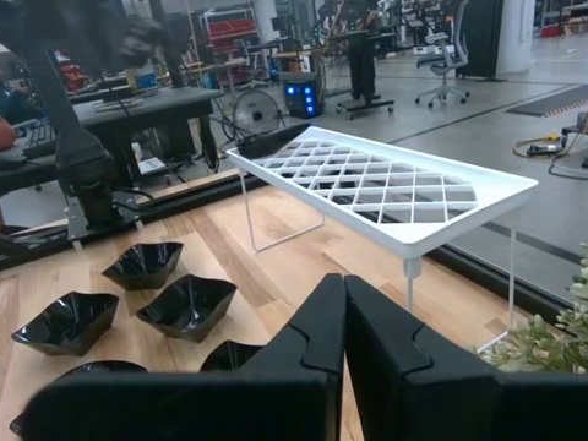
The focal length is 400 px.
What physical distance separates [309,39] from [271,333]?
3852 millimetres

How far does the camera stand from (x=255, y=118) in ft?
11.47

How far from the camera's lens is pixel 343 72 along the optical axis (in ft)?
14.26

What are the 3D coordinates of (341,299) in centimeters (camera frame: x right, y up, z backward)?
(1.0, -1.7, -8.6)

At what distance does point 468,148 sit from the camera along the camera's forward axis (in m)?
2.83

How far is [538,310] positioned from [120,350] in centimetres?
43.5

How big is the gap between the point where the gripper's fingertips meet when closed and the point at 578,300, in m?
0.11

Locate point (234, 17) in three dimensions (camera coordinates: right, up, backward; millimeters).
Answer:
(-526, 1803, -3537)

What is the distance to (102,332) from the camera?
460 mm

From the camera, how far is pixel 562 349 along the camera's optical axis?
0.14m

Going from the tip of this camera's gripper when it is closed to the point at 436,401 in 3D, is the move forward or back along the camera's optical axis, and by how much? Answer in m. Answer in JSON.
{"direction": "back", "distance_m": 0.063}

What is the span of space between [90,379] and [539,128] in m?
3.66

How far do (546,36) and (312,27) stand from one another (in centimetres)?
292.3

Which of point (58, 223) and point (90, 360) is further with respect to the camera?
point (58, 223)

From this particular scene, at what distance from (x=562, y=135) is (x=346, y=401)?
10.059 ft

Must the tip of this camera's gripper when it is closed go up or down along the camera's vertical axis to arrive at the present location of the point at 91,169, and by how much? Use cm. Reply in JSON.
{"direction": "up", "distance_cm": 10.4}

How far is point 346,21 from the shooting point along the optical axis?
148.29 inches

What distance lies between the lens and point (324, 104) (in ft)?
13.34

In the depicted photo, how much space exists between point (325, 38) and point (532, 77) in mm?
2313

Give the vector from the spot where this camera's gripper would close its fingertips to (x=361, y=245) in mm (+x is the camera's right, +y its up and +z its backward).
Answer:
(84, -17, -458)

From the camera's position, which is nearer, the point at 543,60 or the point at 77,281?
the point at 77,281

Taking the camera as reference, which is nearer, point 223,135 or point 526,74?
point 223,135

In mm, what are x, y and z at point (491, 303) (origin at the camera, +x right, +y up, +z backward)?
(211, -88, -416)

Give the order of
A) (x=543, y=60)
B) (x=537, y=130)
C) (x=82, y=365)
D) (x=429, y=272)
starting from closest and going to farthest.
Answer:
(x=82, y=365)
(x=429, y=272)
(x=537, y=130)
(x=543, y=60)

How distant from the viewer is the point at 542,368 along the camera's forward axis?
134mm

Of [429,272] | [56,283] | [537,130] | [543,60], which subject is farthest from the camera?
[543,60]

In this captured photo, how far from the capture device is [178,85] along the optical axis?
1.50m
